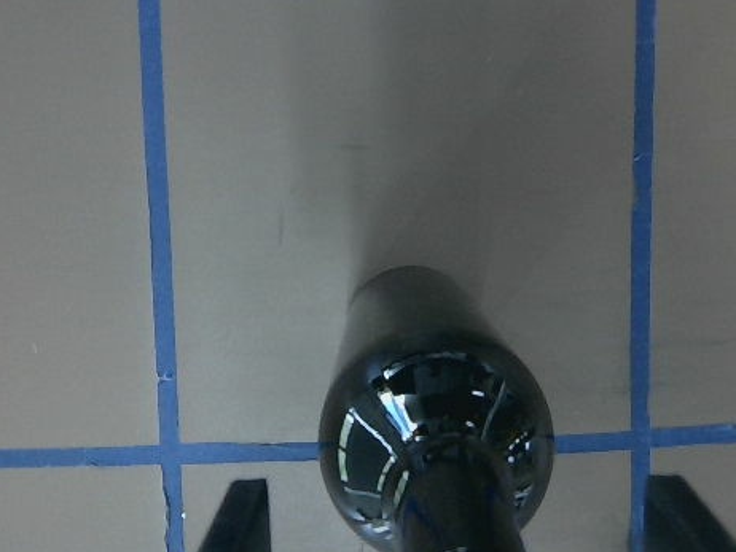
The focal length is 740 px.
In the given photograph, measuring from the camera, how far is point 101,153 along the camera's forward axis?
35.8 cm

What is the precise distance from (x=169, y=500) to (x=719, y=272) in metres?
0.303

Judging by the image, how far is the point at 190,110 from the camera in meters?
0.355

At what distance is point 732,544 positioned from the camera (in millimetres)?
121

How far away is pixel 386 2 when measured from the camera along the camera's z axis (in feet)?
1.136

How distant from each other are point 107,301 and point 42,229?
1.83 inches

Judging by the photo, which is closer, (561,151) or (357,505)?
(357,505)

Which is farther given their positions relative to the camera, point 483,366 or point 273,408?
point 273,408

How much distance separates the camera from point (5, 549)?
390 mm

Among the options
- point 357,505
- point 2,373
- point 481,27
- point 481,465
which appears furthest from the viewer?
point 2,373

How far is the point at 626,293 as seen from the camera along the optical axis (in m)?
0.371

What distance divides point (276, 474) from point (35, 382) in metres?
0.128

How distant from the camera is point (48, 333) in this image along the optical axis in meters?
0.372

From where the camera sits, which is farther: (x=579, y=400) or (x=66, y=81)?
(x=579, y=400)

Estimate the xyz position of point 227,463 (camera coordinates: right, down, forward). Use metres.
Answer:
(-0.071, 0.095, 0.383)

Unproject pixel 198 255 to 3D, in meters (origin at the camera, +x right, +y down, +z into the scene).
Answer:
(-0.083, -0.010, 0.366)

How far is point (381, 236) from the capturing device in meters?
0.365

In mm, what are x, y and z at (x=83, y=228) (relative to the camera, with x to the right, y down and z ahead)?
(-138, -23, 364)

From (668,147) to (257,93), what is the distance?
204mm

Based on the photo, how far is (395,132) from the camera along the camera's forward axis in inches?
14.04

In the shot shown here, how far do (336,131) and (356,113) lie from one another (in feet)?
0.041

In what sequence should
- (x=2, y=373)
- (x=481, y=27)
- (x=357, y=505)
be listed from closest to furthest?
(x=357, y=505), (x=481, y=27), (x=2, y=373)

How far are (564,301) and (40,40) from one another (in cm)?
28.4
